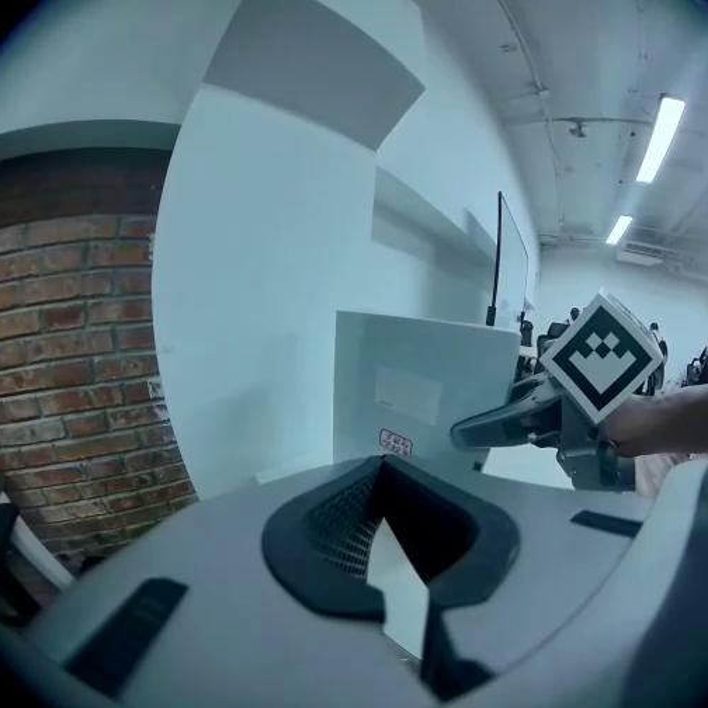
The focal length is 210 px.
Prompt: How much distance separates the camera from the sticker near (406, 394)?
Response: Roughly 23 centimetres.

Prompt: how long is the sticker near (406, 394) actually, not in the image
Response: around 8 centimetres

